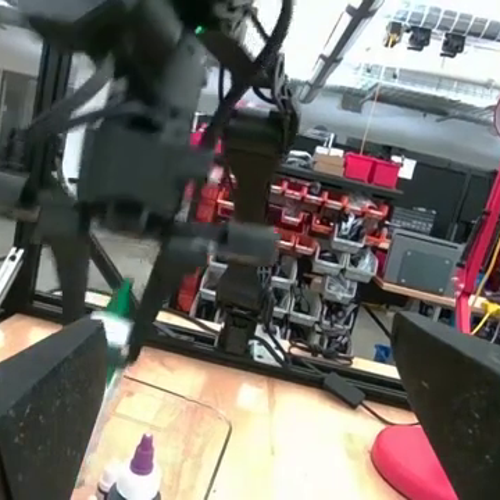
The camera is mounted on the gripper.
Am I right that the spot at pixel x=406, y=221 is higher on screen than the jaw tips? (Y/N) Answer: Y.
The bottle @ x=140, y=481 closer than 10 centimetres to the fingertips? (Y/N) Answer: N.
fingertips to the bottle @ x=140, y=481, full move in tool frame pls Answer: 5.4 centimetres to the left / 17.6 centimetres down / 11.5 centimetres forward.
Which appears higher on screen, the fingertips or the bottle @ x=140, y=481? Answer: The fingertips.
